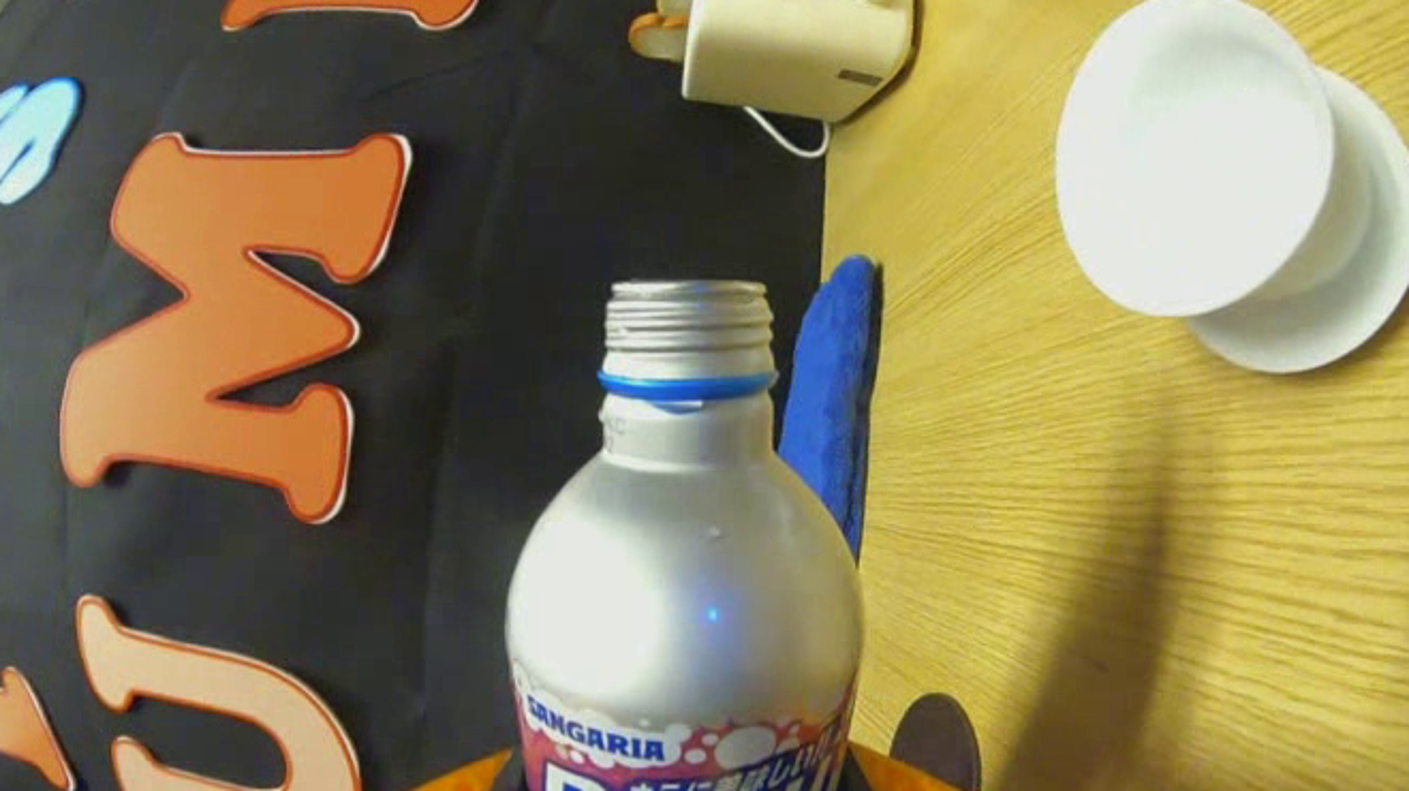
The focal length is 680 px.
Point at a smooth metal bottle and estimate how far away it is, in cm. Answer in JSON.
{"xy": [689, 612], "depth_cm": 9.1}
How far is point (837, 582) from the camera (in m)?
0.102
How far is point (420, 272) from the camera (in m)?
0.471
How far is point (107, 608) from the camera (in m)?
0.412
